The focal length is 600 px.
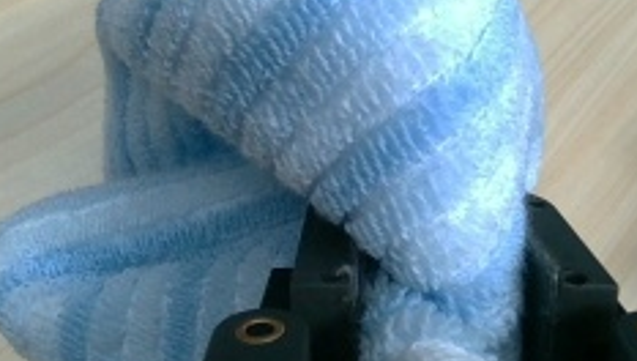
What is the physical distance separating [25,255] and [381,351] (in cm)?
7.0

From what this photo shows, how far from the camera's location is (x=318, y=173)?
8.3 cm

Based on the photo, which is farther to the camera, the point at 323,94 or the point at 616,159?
the point at 616,159

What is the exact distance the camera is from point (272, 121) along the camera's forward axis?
84mm

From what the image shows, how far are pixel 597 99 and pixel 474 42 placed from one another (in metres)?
0.294

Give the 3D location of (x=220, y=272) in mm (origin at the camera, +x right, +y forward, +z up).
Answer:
(-17, 106, -16)

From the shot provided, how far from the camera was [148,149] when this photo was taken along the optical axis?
12.9 centimetres

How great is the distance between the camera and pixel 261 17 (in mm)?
80

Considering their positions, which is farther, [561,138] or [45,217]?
[561,138]

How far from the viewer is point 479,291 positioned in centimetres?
8.0

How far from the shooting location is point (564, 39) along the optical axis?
346 millimetres

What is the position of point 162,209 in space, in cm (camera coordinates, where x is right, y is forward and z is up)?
(-2.8, 11.3, -0.5)

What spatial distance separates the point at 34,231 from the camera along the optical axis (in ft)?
0.370

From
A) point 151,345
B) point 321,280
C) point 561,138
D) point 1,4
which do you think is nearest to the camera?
point 321,280

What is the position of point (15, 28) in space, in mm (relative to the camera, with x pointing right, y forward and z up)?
(-125, 260, 63)

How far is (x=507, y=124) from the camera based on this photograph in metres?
0.081

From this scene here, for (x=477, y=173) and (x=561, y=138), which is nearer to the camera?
(x=477, y=173)

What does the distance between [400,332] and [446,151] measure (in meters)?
0.025

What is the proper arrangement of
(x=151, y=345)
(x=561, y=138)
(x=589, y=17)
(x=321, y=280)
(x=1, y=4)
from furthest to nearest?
(x=589, y=17), (x=561, y=138), (x=1, y=4), (x=151, y=345), (x=321, y=280)

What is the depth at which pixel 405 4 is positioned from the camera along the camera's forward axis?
7.8cm

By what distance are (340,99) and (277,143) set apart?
0.038 ft

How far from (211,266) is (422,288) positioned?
0.043m

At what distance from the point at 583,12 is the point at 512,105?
0.324 meters
